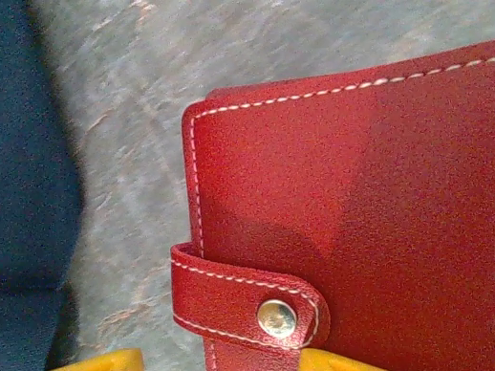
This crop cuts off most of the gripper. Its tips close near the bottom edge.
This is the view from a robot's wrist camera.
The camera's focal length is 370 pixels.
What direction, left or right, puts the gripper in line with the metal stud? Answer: right
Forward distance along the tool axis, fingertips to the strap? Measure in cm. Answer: 0.5 cm
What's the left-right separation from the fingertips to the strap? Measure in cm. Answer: 0.3 cm right
